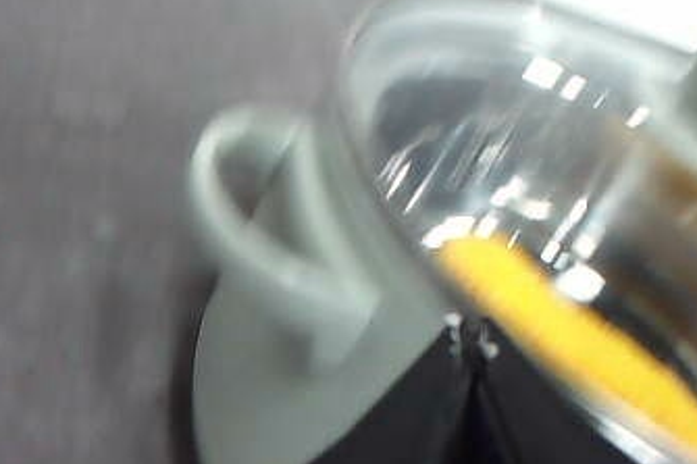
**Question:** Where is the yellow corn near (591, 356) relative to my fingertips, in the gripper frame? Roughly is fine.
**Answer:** Move the gripper 2 inches right, 4 inches down and 6 inches forward.

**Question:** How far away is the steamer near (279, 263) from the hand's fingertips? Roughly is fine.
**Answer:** Around 4 inches, I'd say.

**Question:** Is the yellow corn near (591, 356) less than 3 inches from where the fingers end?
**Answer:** No.

